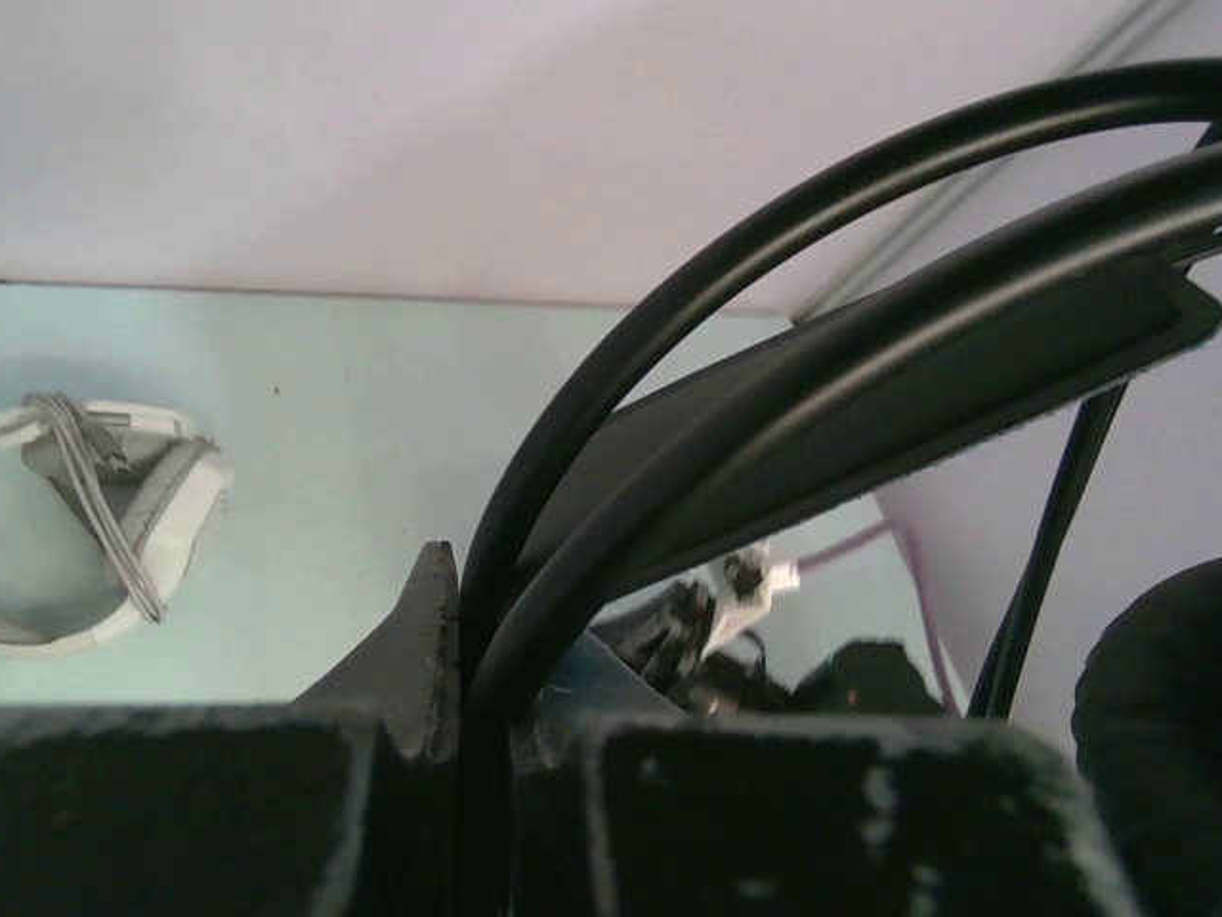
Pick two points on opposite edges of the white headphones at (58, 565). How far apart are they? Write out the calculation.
Physical size ~ 16.5 cm
Edges: (49, 654), (75, 402)
Size in the image = sqrt((75 - 49)**2 + (654 - 402)**2) = 253 px
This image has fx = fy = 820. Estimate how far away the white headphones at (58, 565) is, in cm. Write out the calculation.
Depth = focal length * physical size / size in the image = 820 * 16.5 / 253 = 53.5 cm
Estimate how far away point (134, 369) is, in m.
0.68
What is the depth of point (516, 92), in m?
0.64
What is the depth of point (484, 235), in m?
0.78
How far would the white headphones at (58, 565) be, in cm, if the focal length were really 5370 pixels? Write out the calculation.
Depth = focal length * physical size / size in the image = 5370 * 16.5 / 253 = 350.2 cm
